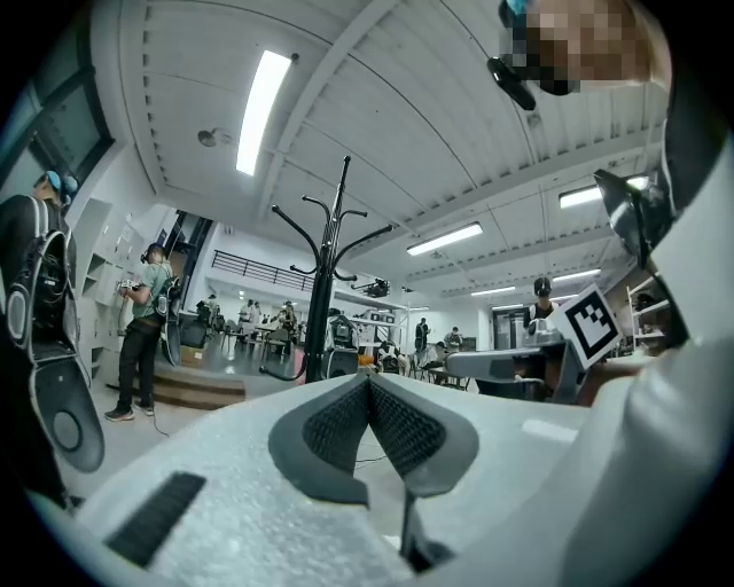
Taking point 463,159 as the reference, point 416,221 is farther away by 0.99m.
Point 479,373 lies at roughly 0.15m from the camera.
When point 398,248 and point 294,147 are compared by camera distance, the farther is point 398,248.
